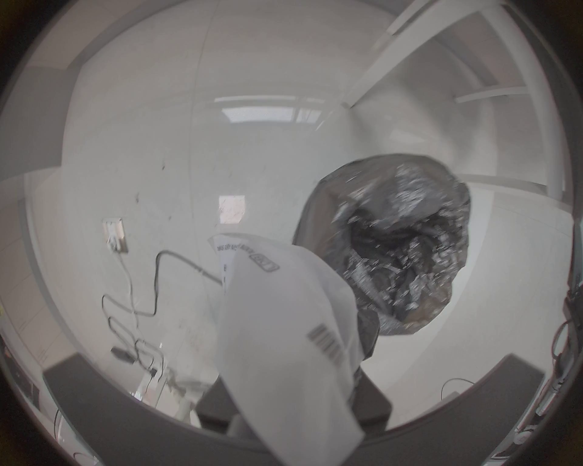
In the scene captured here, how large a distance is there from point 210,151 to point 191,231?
0.205 meters

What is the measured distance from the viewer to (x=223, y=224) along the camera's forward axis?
0.370 metres

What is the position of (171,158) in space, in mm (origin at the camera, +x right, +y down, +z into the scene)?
(-299, -187, 306)

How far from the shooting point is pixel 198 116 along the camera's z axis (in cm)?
28.2

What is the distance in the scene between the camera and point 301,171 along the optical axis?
0.346 metres

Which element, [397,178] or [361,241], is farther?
[361,241]

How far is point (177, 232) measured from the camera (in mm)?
365

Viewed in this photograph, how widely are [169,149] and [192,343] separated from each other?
71.5 cm

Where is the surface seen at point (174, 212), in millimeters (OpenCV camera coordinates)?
(-306, -54, 348)

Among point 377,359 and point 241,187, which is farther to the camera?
point 377,359

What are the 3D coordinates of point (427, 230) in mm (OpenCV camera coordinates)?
(197, -4, 182)

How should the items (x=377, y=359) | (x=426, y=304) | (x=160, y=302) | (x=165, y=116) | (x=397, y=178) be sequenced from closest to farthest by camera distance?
1. (x=397, y=178)
2. (x=426, y=304)
3. (x=165, y=116)
4. (x=160, y=302)
5. (x=377, y=359)

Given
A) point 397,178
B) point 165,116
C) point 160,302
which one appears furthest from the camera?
point 160,302

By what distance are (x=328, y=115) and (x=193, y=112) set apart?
0.319 meters

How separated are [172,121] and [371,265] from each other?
1.768 ft

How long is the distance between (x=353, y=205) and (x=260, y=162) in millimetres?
279

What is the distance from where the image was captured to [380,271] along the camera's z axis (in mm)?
231

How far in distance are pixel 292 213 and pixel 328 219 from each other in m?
0.250

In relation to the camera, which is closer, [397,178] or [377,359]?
[397,178]

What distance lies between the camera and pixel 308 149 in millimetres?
330

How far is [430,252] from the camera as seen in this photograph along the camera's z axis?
18.4cm

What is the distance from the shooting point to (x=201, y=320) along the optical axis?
464mm

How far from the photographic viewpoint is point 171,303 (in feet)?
1.427
